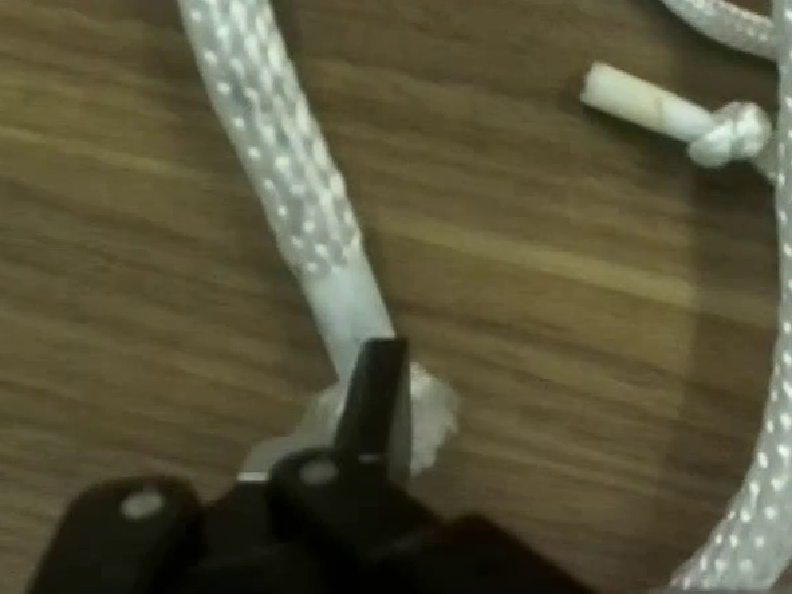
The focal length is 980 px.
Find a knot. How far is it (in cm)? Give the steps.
Position in the image: (739, 134)
Endpoints: (692, 142), (770, 124)
Apparent size = √((770 - 692)² + (142 - 124)²) = 80 px
Real size ≈ 1.3 cm
Distance from the camera = focal length × real size / apparent size = 980 × 1.3 / 80 = 15.9 cm
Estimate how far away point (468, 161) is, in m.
0.167
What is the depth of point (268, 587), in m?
0.112
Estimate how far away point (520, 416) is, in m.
0.177
